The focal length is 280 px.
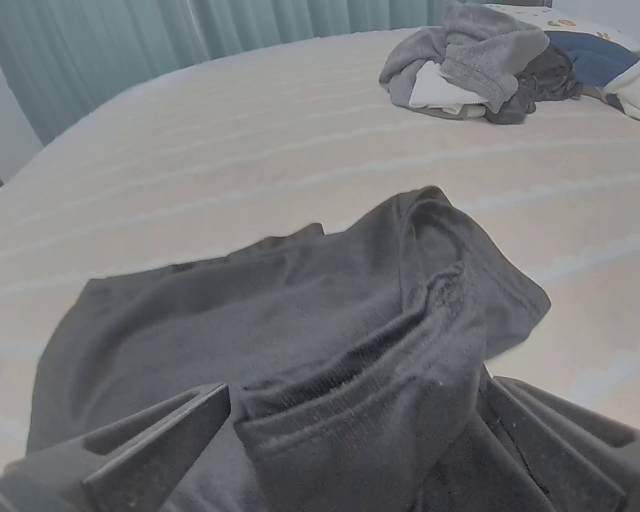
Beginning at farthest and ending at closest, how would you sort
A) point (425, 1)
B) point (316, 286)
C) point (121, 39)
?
1. point (121, 39)
2. point (425, 1)
3. point (316, 286)

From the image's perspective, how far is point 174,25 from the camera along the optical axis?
1167mm

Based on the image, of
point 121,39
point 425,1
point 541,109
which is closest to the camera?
point 541,109

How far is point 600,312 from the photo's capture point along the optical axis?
4.94 inches

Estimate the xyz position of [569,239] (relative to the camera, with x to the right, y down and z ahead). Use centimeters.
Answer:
(18.5, -1.1, 16.4)

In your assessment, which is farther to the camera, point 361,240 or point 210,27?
point 210,27

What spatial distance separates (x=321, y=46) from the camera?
80.3 centimetres

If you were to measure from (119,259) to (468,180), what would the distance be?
1.086 ft

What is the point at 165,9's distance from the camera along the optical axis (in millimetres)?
1093

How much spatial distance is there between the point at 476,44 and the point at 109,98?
2106mm

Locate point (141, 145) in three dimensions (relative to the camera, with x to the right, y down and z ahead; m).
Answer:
(-0.323, -0.192, 0.446)

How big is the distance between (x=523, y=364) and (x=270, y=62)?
91.7 centimetres

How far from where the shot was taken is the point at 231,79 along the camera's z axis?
0.659m

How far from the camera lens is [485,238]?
0.148 m

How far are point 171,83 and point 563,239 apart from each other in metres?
1.175

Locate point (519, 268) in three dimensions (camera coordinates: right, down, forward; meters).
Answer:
(0.131, 0.009, 0.160)

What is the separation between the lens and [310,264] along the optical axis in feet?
0.556

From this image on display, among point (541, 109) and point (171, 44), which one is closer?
point (541, 109)

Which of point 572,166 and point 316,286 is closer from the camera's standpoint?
point 316,286

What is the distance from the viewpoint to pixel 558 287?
0.145 m

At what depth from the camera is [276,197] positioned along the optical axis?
0.256 metres

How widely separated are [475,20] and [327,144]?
279 mm

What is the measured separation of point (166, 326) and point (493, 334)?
0.191 metres
